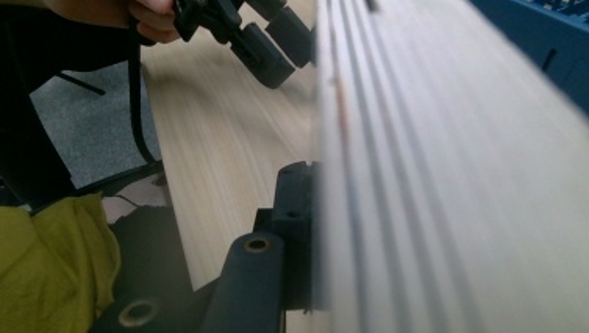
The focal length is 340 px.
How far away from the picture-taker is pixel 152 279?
0.784ft

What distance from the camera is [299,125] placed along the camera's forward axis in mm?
254

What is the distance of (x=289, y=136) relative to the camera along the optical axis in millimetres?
246

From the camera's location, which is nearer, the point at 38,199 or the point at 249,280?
the point at 249,280

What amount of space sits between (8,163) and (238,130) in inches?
13.04

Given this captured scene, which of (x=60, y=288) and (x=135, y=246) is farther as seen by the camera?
(x=135, y=246)

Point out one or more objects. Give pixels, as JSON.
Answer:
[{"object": "page block", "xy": [439, 179]}]

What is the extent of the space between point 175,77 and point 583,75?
0.30 m

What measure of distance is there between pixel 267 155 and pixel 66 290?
0.16 m

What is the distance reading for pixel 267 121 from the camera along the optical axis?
0.26 metres

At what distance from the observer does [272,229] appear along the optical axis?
0.275 ft

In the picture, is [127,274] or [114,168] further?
[114,168]

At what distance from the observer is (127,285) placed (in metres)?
0.23

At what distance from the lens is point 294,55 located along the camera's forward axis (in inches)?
10.13

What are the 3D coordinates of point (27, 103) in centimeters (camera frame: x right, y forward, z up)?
(-30.4, 39.0, 7.1)

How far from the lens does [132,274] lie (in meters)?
0.24

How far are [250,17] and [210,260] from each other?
0.932 feet

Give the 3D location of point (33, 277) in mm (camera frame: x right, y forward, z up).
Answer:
(-168, 219, -71)
